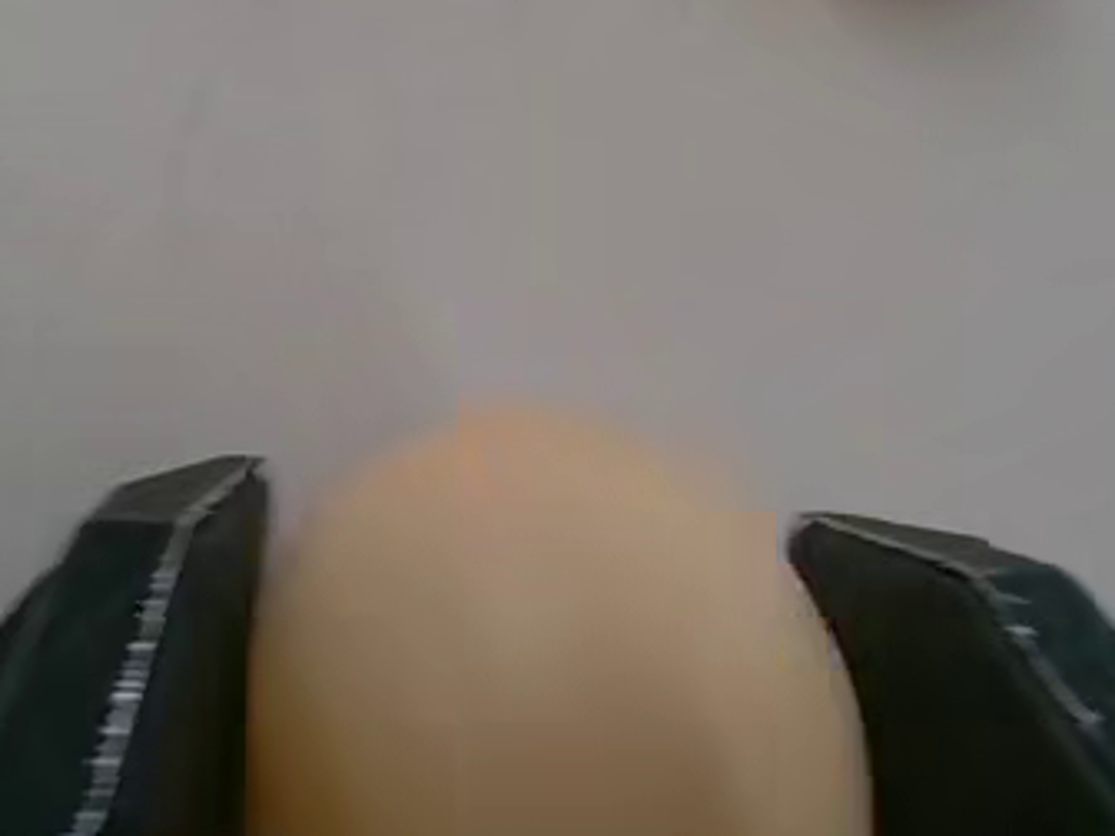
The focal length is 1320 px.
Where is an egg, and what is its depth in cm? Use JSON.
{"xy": [565, 791], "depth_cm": 7.4}
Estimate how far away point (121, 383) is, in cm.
10.5
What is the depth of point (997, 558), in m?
0.082
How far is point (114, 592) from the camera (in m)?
0.074
